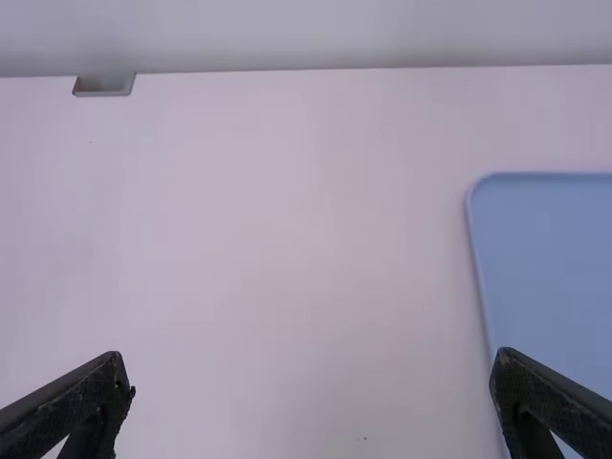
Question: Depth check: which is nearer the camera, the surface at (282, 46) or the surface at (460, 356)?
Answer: the surface at (460, 356)

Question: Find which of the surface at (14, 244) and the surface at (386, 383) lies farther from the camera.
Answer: the surface at (14, 244)

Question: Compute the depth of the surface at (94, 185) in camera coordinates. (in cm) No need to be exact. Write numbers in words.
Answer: thirty-five centimetres

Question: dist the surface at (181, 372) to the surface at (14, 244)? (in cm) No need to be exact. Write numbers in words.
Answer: nineteen centimetres

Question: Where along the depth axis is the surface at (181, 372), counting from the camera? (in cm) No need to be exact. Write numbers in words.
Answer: twenty-eight centimetres

